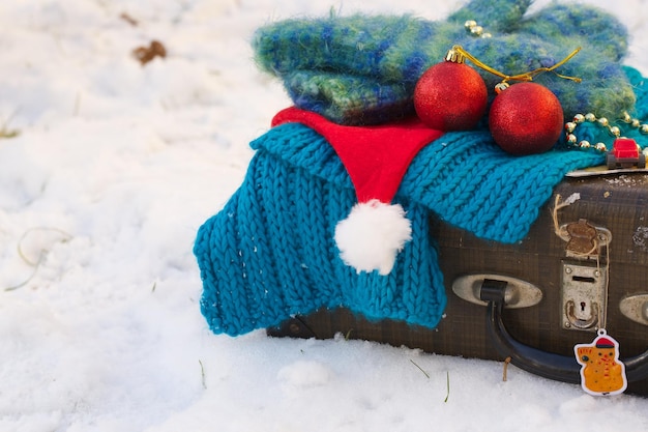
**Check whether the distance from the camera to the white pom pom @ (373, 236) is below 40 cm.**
Nope.

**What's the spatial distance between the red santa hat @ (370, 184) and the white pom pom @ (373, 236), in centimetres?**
roughly 4.9 cm

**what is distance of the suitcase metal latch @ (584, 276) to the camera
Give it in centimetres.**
It's 94.5 cm away.

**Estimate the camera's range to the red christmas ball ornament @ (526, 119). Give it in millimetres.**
951 mm.

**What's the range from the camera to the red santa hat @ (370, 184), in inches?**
37.7 in, roughly.

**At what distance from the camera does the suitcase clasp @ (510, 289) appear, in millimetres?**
Approximately 978 mm.

